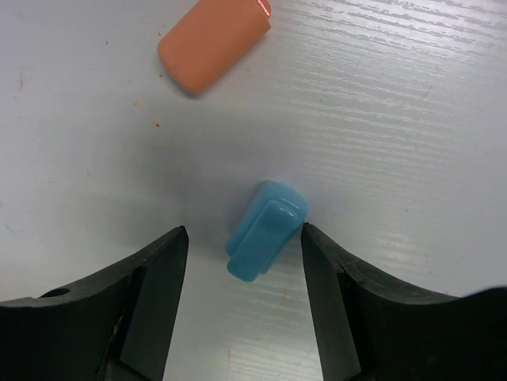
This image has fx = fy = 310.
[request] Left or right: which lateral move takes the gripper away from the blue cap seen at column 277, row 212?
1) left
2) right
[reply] 1
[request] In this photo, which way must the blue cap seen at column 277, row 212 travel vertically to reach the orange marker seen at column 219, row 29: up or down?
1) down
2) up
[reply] 2
